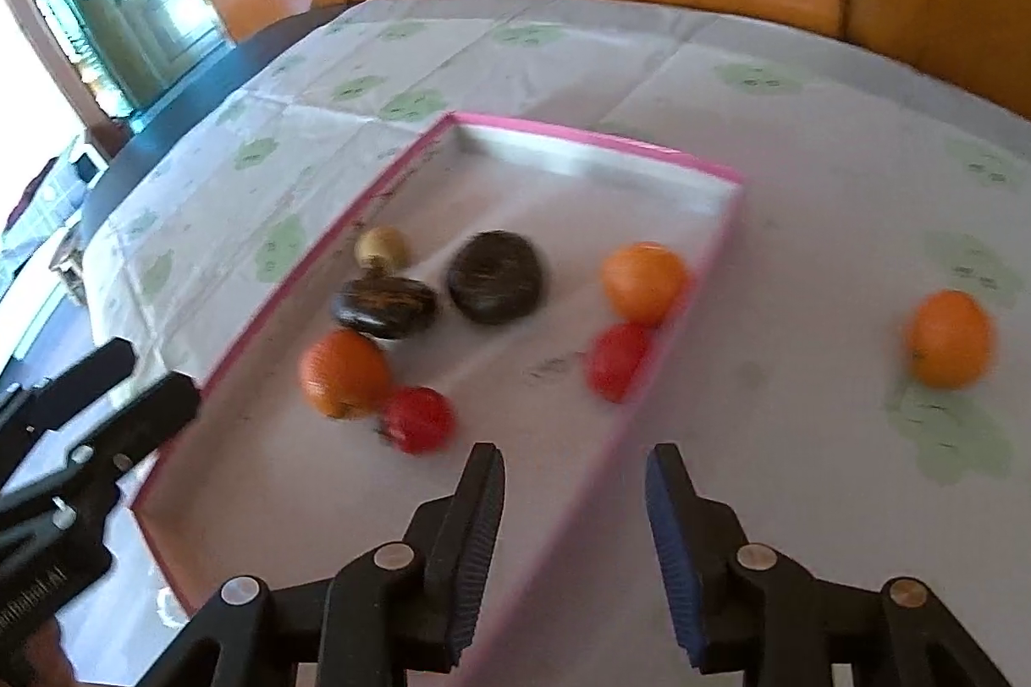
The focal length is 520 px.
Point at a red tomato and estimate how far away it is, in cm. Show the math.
Position in the image: (620, 348)
Endpoints: (597, 394), (633, 323)
Size in the image = sqrt((633 - 597)^2 + (394 - 323)^2) = 80 px
Actual size: about 3.0 cm
Distance = focal length * actual size / size in the image = 520 * 3.0 / 80 = 19.5 cm
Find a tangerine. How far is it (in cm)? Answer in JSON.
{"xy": [342, 371], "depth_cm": 19.8}
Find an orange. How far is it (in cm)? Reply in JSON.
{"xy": [949, 337], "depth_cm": 16.9}
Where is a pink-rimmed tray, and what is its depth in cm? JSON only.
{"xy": [281, 494], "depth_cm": 20.8}
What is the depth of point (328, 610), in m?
0.062
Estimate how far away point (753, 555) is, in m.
0.081
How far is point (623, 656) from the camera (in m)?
0.155
